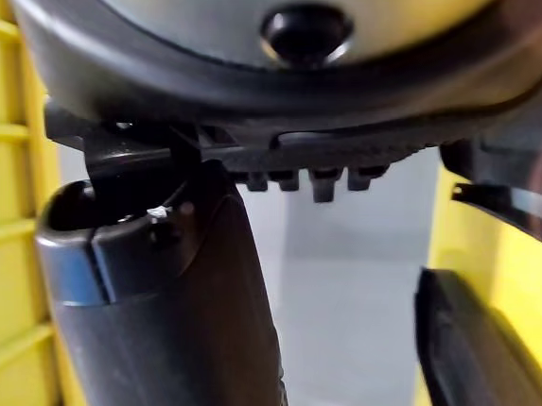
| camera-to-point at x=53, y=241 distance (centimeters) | 6.2 |
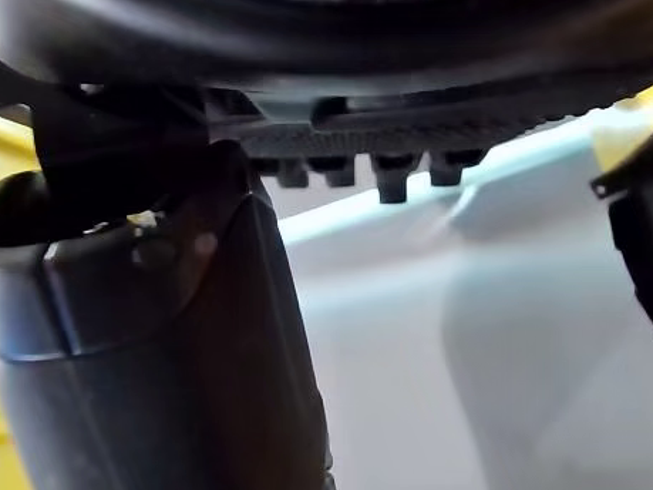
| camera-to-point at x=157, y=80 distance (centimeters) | 6.2 |
